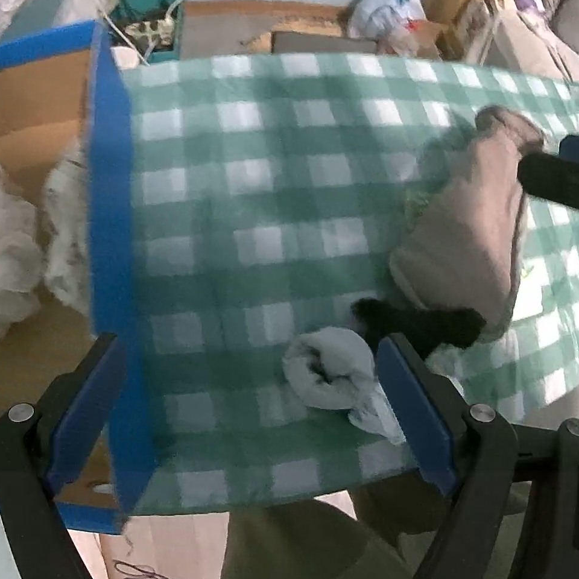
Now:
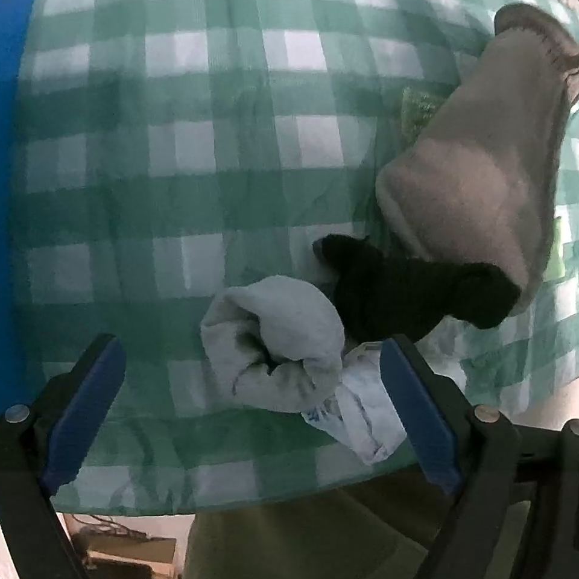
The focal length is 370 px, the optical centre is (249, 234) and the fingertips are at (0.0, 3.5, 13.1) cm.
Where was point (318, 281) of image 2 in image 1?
[355, 329]
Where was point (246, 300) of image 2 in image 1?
[312, 341]
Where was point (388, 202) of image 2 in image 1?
[398, 273]
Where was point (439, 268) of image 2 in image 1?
[433, 314]
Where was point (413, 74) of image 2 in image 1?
[413, 176]
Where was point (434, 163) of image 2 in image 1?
[428, 241]
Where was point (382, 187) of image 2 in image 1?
[393, 263]
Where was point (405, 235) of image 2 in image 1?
[410, 294]
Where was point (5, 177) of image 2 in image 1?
[130, 264]
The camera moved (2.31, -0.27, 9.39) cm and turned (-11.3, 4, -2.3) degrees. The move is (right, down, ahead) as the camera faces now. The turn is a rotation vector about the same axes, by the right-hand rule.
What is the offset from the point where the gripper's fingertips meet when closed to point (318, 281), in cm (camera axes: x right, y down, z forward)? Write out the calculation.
In image 1: (355, 329)
Lens distortion: too large to triangulate
Depth by eye ≈ 18.4 cm
Right of the camera = (x − centre x) × depth / focal length = (318 − 249) × 18.4 / 370 = 3.4 cm
Down from the camera = (y − centre y) × depth / focal length = (281 − 234) × 18.4 / 370 = 2.3 cm
From the fingertips = (right, down, depth) − fingertips = (3.4, 2.3, 18.4) − (0.0, 3.5, 13.1) = (3.4, -1.2, 5.3) cm
Would closing now pinch that exact spot? no
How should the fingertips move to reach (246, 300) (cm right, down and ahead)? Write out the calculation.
In image 1: (312, 341)
Lens distortion: too large to triangulate
Depth by eye ≈ 14.3 cm
Right of the camera = (x − centre x) × depth / focal length = (246 − 249) × 14.3 / 370 = -0.1 cm
Down from the camera = (y − centre y) × depth / focal length = (300 − 234) × 14.3 / 370 = 2.6 cm
From the fingertips = (right, down, depth) − fingertips = (-0.1, 2.6, 14.3) − (0.0, 3.5, 13.1) = (-0.1, -0.9, 1.2) cm
Would closing now pinch that exact spot? maybe
